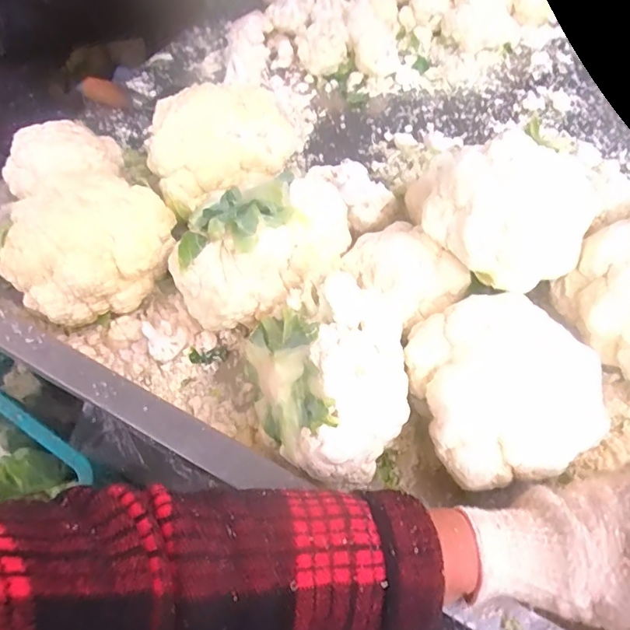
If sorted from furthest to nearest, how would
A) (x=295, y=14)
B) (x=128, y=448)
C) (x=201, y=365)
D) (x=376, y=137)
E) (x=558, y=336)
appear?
(x=295, y=14), (x=376, y=137), (x=128, y=448), (x=201, y=365), (x=558, y=336)

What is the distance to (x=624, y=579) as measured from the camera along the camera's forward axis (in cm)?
30.1

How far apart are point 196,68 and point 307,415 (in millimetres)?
677

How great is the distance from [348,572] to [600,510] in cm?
17.1

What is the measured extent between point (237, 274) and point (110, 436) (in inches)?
11.85

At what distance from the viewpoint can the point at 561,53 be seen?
32.45 inches

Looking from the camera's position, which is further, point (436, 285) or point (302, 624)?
point (436, 285)

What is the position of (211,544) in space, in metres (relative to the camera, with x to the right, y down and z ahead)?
(-0.058, 0.129, 0.285)

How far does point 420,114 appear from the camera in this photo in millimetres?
739

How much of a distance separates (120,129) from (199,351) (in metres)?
0.404

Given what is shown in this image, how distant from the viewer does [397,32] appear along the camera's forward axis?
82.6 cm

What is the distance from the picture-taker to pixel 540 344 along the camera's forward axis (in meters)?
0.407

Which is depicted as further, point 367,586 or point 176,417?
point 176,417

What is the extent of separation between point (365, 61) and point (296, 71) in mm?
112

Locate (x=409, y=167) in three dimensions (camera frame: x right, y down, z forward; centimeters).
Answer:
(12.6, -19.6, 67.6)

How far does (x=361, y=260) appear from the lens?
0.491 meters

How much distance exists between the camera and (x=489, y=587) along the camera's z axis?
1.050 ft

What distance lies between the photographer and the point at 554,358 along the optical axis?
0.404 m

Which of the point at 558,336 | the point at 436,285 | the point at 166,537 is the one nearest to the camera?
the point at 166,537

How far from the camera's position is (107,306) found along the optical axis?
0.524 meters

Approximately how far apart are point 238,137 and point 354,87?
30.1 cm

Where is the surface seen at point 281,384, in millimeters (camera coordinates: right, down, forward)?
(-25, 54, 391)

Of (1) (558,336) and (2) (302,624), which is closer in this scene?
(2) (302,624)
